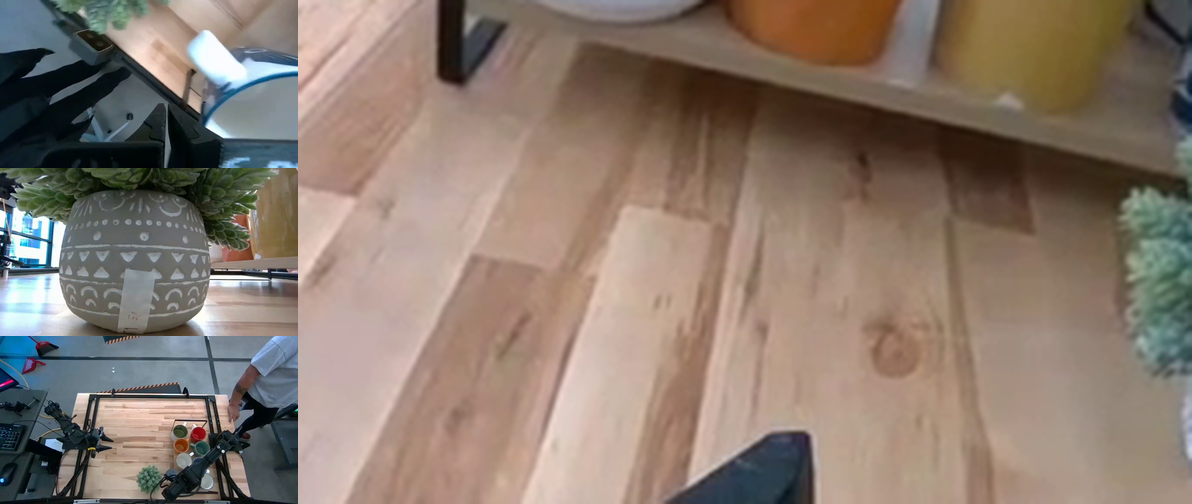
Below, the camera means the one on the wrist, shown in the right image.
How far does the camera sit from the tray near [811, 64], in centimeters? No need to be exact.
49 centimeters

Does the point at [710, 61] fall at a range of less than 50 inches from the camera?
yes

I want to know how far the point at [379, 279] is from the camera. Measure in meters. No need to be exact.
0.40 meters

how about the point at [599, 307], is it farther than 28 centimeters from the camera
yes

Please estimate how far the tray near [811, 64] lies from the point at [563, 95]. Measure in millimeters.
112 millimeters

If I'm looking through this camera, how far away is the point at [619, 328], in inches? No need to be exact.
16 inches

